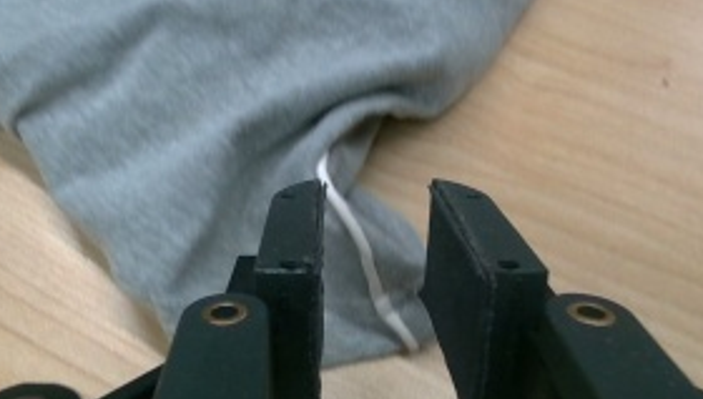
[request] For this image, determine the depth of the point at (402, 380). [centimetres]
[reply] That's 14.8 cm.
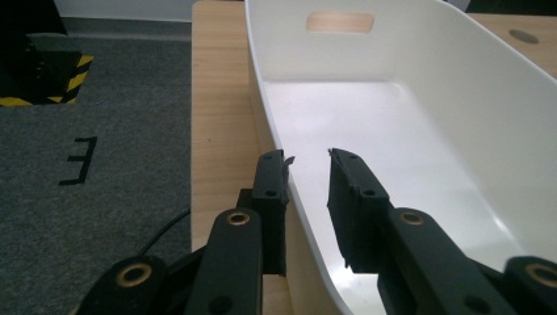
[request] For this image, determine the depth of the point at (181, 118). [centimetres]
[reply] That's 109.9 cm.
